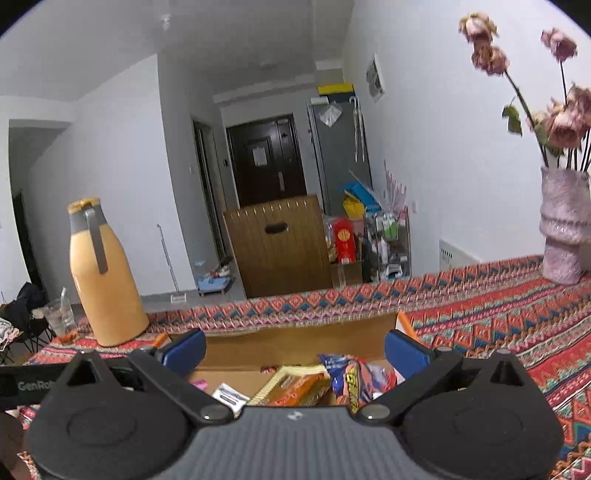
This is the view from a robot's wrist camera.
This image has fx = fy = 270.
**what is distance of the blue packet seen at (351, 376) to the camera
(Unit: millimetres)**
225 millimetres.

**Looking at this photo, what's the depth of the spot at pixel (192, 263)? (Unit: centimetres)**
276.4 centimetres.

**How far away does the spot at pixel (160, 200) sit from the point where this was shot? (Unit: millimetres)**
2489 millimetres.

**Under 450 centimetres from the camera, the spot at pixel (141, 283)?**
Yes.

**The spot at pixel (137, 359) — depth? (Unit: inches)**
3.0 inches.

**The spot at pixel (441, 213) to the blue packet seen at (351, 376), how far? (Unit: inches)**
52.8 inches.

